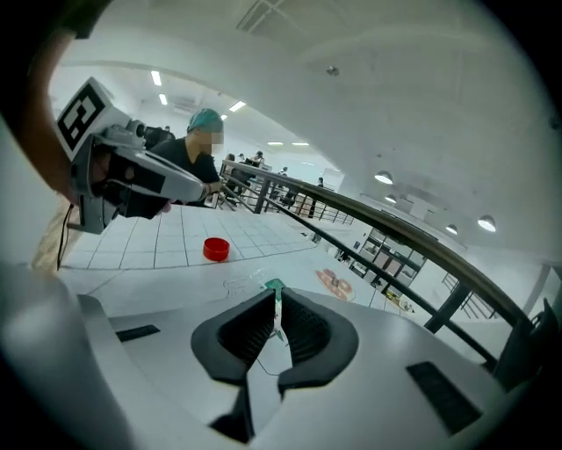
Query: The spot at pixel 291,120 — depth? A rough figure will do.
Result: The distance from the camera to the spot at pixel 291,120 is 2.45m.
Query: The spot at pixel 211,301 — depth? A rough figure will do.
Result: The distance from the camera to the spot at pixel 211,301 is 0.19m.
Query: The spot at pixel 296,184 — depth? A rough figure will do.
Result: The distance from the camera to the spot at pixel 296,184 is 0.87m.
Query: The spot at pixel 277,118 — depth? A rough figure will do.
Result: The distance from the camera to the spot at pixel 277,118 is 2.31m.
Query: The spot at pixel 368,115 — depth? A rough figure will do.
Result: The distance from the camera to the spot at pixel 368,115 is 2.31m.
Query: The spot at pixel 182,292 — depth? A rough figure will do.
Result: The distance from the camera to the spot at pixel 182,292 is 0.18m.
